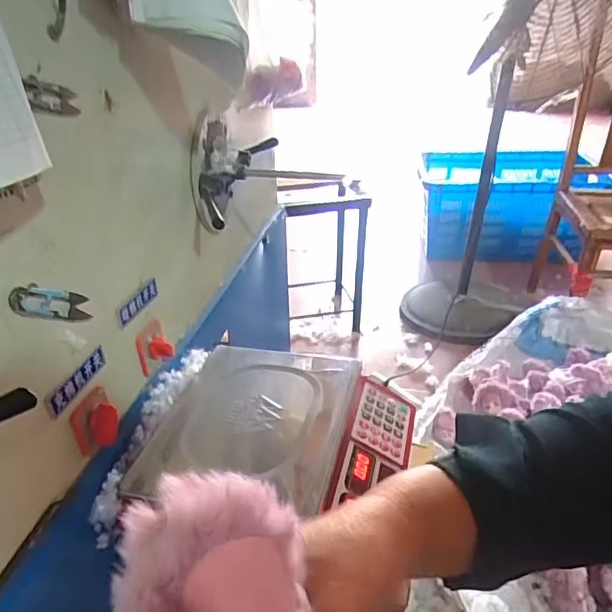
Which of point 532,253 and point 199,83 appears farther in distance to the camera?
point 532,253

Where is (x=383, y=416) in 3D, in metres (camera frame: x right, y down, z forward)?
(0.109, 0.156, 0.720)

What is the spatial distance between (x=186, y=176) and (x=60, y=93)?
1.018ft

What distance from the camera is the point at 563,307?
5.233ft

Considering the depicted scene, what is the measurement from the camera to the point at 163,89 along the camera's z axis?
27.20 inches

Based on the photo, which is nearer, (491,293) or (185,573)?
(185,573)

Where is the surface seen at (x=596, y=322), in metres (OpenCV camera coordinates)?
(0.910, 0.055, 1.637)

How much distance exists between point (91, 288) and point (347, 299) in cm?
146.6

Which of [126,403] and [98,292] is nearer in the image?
[98,292]

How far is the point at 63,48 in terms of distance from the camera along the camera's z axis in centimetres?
50.3

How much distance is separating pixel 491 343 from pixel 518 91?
803 millimetres

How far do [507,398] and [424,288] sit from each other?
2.637 feet

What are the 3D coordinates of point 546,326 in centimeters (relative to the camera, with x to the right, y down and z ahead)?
(76.0, 7.0, 165.4)

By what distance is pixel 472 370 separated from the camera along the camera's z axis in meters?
1.432

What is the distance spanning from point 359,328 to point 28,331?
142.7 centimetres

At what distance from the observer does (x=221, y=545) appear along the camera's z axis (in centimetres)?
15.7

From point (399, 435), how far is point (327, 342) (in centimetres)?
105.4

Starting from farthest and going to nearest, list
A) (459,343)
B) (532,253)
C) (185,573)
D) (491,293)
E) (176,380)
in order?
(532,253) → (491,293) → (459,343) → (176,380) → (185,573)

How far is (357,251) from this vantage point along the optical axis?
1748 millimetres

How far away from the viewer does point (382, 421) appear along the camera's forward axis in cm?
71.1

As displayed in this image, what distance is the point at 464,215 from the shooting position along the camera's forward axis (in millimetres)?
2065

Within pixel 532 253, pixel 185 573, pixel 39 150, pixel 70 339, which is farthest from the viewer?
pixel 532 253

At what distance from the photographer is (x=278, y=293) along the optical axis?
63.37 inches
